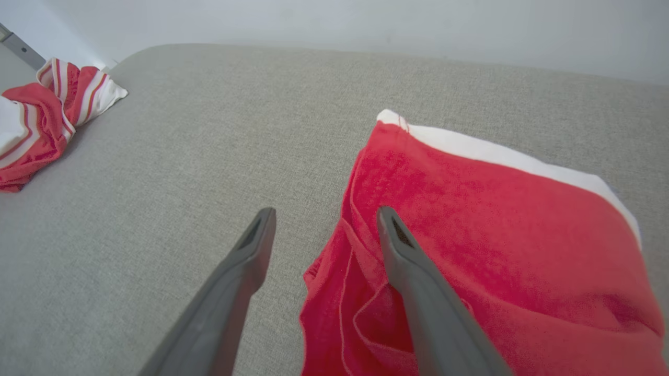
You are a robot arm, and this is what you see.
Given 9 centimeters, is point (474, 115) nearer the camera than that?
no
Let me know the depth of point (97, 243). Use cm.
Around 21.7 centimeters.
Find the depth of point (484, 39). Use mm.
It's roughly 345 millimeters from the lens.
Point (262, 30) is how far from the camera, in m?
It's roughly 0.474 meters from the lens.
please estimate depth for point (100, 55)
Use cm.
The depth is 75.7 centimeters.
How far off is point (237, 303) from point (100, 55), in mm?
Roughly 1108 millimeters.
